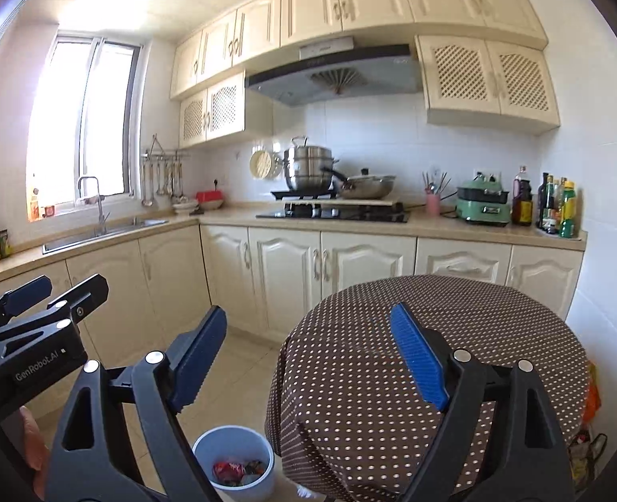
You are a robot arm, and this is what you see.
(1) Pick the farther one: the spot at column 412, row 344 or the spot at column 207, row 410.
Solution: spot at column 207, row 410
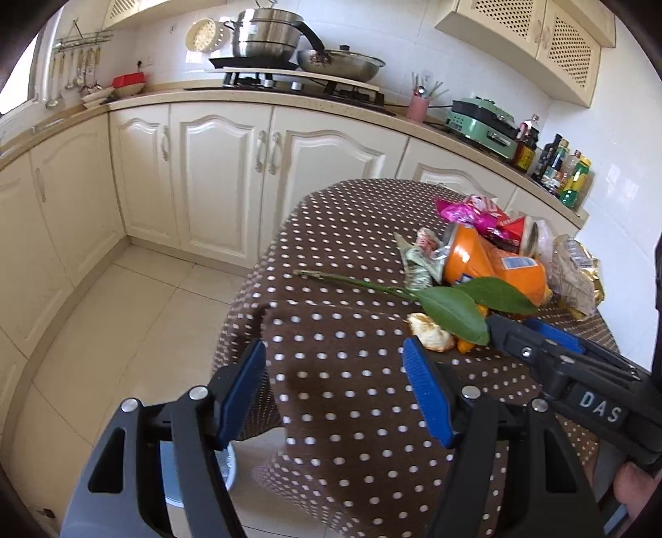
(2) Pick the farther one: the spot at column 511, row 405 or the spot at column 217, row 257.
Solution: spot at column 217, row 257
